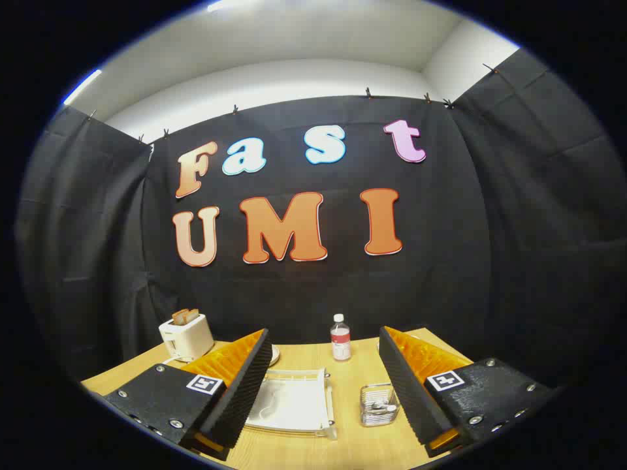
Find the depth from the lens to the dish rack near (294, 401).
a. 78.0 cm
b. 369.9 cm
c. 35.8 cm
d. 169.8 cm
c
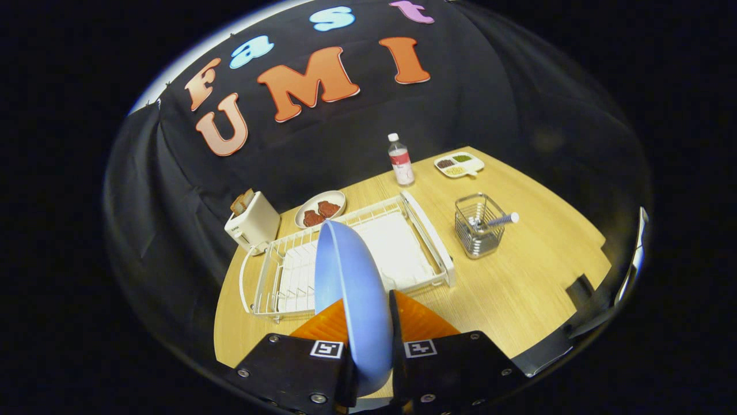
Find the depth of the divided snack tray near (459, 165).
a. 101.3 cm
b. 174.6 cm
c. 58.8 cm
c
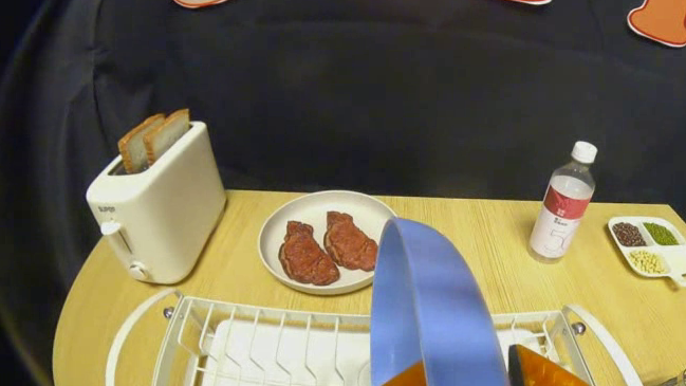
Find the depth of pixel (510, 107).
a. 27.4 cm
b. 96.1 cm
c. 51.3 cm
c
